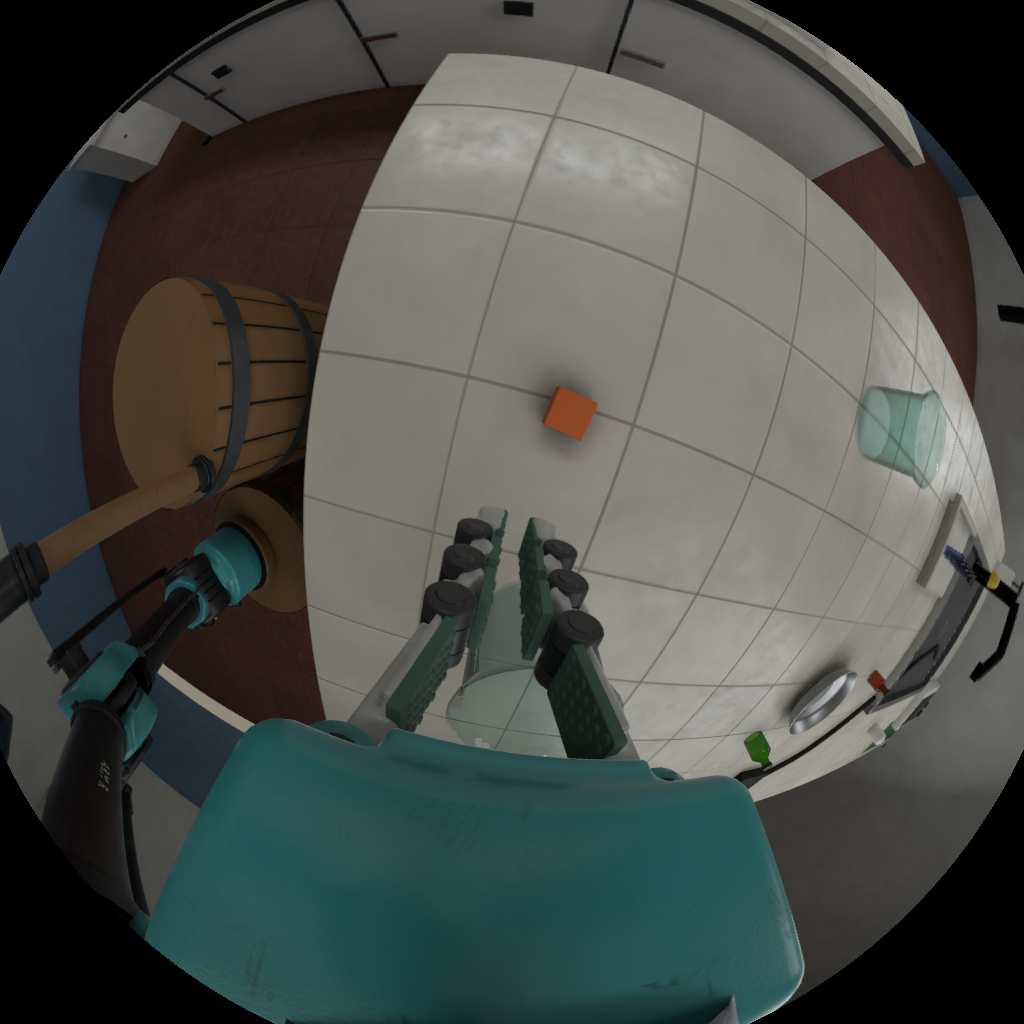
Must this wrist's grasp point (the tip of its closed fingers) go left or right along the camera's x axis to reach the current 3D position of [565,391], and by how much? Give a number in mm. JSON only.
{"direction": "right", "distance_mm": 61}

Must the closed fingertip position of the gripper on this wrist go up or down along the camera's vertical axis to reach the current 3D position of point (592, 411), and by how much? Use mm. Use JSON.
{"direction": "up", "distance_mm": 134}

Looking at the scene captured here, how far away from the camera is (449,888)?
0.062 feet

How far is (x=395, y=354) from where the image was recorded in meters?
0.39

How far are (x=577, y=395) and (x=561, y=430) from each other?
0.149ft

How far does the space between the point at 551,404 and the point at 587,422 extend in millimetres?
47

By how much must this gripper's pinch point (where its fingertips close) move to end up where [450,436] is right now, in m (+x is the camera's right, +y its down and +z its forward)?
(-0.079, -0.114, 0.276)

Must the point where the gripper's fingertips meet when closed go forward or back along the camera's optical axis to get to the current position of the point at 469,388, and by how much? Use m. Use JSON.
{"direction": "forward", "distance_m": 0.254}

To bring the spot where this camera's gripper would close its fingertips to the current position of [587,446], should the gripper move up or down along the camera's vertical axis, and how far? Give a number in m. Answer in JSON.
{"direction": "up", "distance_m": 0.102}

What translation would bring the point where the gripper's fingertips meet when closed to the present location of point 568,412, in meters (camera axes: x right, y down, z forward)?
(0.065, -0.132, 0.229)

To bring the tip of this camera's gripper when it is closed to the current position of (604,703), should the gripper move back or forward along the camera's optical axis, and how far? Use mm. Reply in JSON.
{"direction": "back", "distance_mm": 81}

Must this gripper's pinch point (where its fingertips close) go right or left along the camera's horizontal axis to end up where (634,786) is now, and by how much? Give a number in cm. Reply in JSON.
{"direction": "right", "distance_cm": 1.8}

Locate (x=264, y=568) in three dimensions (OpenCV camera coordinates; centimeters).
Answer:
(-58.6, 13.4, 64.9)

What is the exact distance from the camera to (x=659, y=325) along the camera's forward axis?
0.36m

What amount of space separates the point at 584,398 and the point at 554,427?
0.05 meters

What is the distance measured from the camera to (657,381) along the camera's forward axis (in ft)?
1.28

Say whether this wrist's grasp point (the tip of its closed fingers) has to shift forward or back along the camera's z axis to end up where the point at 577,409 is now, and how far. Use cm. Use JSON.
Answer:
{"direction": "forward", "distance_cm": 22.8}

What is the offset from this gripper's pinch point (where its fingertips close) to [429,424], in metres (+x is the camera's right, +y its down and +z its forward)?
(-0.106, -0.130, 0.271)

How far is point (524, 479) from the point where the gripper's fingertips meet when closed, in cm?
30.1

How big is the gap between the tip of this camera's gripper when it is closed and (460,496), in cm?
31.6
